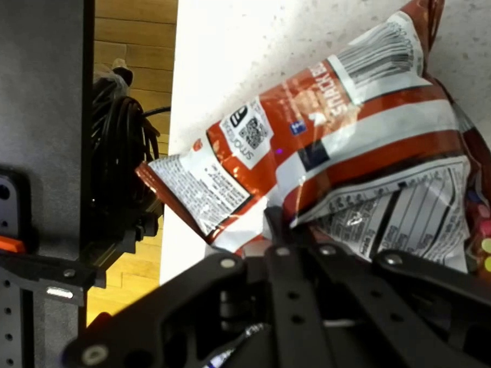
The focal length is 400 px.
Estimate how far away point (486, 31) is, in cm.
18.0
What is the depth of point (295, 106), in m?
0.159
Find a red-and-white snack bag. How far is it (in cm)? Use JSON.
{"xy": [353, 147], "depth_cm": 15.1}
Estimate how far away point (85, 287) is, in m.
0.274
